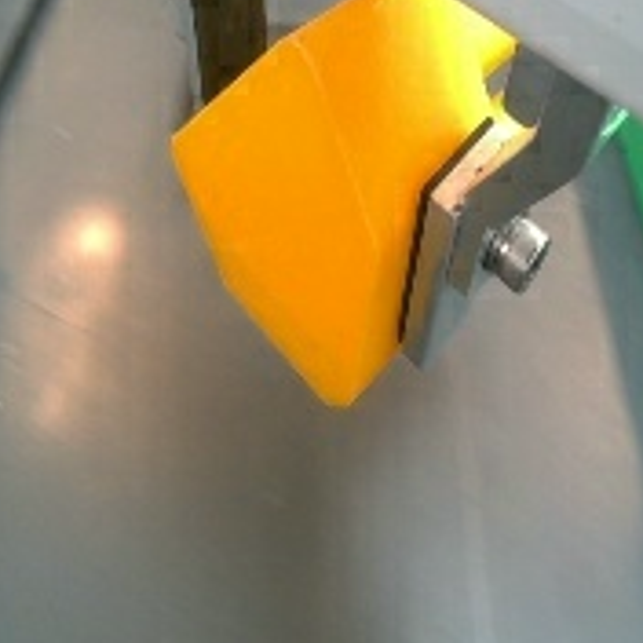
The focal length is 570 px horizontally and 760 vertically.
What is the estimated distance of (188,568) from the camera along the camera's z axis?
0.20 m

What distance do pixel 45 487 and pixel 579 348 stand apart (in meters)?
0.23

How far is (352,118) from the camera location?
4.59 inches

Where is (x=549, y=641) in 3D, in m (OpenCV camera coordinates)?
(0.078, 0.083, 0.197)

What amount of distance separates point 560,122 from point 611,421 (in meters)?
0.17

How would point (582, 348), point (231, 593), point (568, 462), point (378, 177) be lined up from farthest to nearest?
point (582, 348) → point (568, 462) → point (231, 593) → point (378, 177)

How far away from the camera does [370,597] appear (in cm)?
20.1

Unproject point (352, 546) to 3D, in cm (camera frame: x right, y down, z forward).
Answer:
(1.1, 6.2, 20.9)

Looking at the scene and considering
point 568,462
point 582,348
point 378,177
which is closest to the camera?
point 378,177

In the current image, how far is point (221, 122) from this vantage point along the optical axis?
0.14m

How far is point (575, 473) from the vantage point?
0.749 feet

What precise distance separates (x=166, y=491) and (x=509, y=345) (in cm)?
15.4

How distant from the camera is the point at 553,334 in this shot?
260 mm

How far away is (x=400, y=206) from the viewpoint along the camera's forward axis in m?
0.12

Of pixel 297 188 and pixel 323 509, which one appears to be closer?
pixel 297 188

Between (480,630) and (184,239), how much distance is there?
0.599 feet

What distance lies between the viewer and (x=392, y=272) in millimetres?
129

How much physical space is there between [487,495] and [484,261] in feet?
0.40

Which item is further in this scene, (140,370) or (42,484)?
(140,370)

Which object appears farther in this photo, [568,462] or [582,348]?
[582,348]

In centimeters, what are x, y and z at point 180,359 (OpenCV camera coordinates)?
(-6.1, 1.2, 24.4)

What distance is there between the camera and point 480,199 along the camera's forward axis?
0.12 meters

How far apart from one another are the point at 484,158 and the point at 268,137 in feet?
0.16
